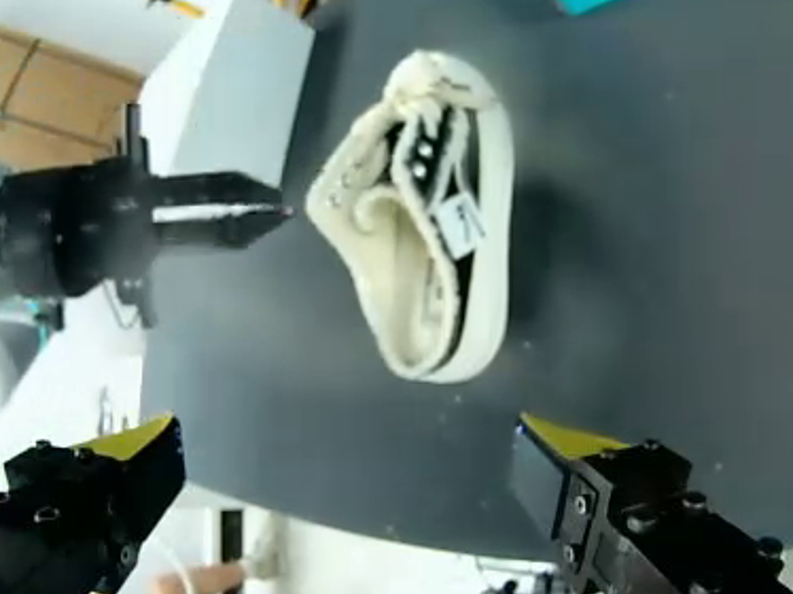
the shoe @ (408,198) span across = 131 mm
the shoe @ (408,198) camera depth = 254 mm
